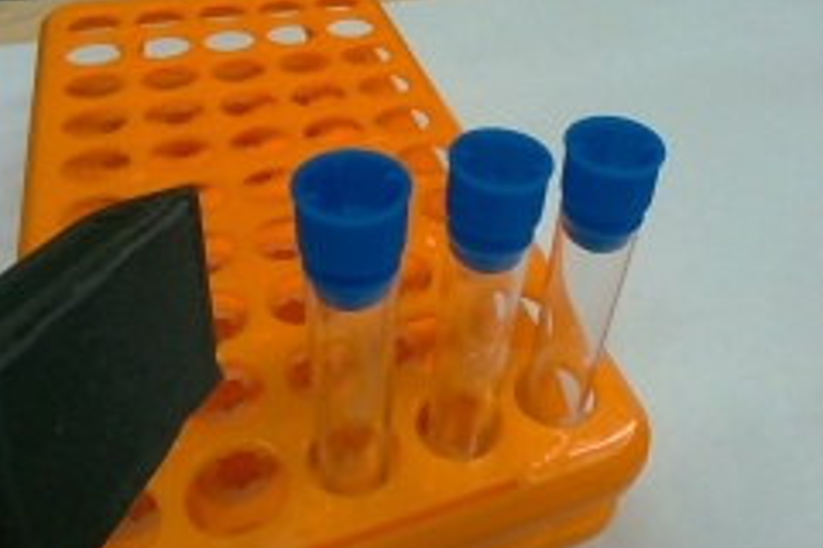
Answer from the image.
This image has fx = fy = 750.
**Question:** Which is closer to the camera if you compare the orange rack at (207, 83) and the blue-capped tube at (612, 145)?
**Answer:** The blue-capped tube

**Question:** Report the longest visible dimension of the blue cap at (351, 183).
**Answer:** 2.3 centimeters

**Question:** depth of the blue cap at (351, 183)
**Answer:** 10.4 centimeters

**Question:** Tell me if the blue cap at (351, 183) would slide into a 2.6 centimeters opening without touching the sides. Answer yes or no.
**Answer:** Yes

